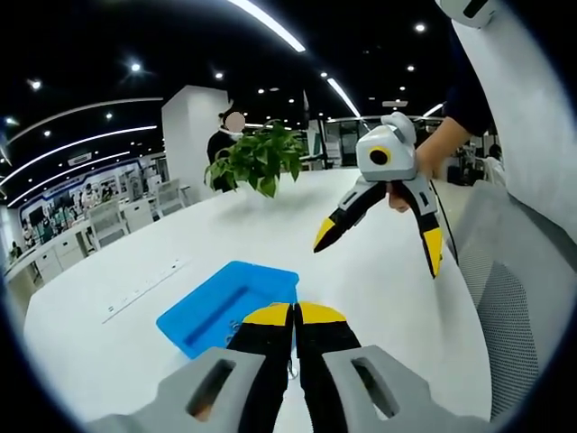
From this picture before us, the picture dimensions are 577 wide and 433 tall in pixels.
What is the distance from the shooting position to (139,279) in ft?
1.06

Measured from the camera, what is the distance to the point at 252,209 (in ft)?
2.49

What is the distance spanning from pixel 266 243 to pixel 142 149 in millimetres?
5979

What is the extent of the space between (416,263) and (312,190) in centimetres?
73.1

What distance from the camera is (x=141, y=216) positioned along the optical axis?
6.087 feet

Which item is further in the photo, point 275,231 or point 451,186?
point 451,186

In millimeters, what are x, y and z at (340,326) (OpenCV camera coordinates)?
(22, 51, 76)

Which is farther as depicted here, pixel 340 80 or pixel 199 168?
pixel 340 80

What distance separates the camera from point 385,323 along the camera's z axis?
190mm

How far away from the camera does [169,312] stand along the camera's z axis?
179 millimetres

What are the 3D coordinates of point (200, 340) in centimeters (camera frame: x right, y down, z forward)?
(-12.0, 16.2, 18.9)

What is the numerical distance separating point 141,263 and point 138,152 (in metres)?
5.83

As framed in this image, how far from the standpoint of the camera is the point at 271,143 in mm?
644

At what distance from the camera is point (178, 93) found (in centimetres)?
245.4

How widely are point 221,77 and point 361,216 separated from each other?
153.56 inches

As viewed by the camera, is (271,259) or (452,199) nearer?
(271,259)

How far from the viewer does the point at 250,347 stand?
6.1 cm
